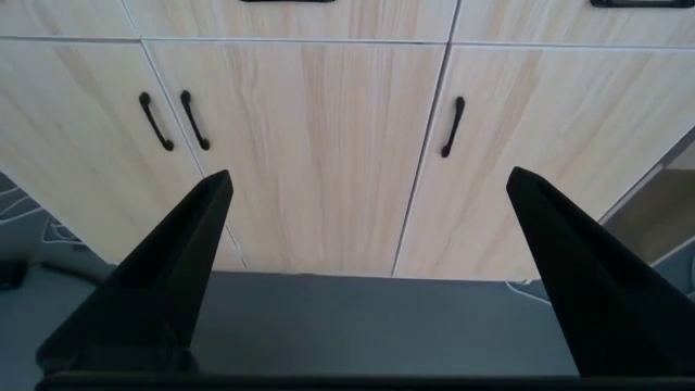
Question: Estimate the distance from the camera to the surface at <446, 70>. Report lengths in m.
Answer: 0.523 metres

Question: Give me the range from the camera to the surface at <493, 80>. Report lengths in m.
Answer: 0.543 metres

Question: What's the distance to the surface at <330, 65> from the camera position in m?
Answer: 0.510 metres

